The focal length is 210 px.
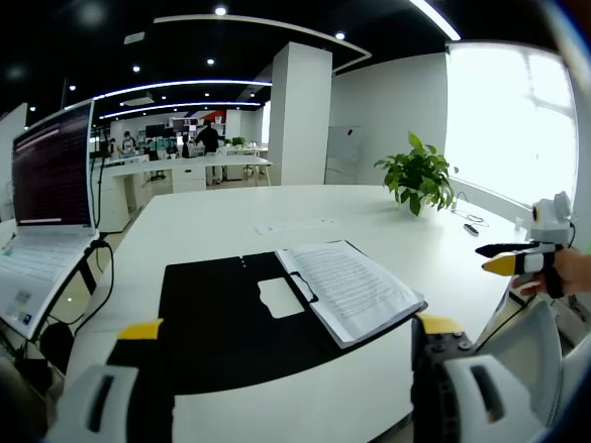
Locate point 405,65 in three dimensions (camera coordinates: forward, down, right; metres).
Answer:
(2.196, -2.330, 1.651)

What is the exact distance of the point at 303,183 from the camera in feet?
10.501

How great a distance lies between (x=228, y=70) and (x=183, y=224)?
5034mm

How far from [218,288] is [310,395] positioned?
0.869ft

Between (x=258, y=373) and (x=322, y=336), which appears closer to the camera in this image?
(x=258, y=373)

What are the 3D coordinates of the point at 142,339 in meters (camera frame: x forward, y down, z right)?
(0.069, 0.055, -0.071)

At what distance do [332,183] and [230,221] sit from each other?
3499 millimetres

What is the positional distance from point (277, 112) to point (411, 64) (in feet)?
7.252

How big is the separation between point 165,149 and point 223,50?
2.857m

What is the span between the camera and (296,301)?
36.9 cm

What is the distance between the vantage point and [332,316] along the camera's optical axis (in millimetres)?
324

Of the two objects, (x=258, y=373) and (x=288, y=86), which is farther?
(x=288, y=86)

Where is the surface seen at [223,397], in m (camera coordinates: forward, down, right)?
(0.184, 0.217, -0.087)

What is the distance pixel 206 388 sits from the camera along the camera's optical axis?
0.625 ft

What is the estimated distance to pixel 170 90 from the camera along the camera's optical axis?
443.6 centimetres

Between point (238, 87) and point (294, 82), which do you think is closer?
point (294, 82)

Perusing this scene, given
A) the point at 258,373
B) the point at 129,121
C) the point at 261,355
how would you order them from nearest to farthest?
the point at 258,373 → the point at 261,355 → the point at 129,121

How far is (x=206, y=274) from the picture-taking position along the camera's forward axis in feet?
1.373

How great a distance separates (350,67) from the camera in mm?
3228

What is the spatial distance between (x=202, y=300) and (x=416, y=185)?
0.908 m

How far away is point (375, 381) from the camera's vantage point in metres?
0.213

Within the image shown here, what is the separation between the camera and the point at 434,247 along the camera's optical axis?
60.5cm

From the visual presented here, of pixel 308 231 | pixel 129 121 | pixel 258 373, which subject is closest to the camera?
pixel 258 373
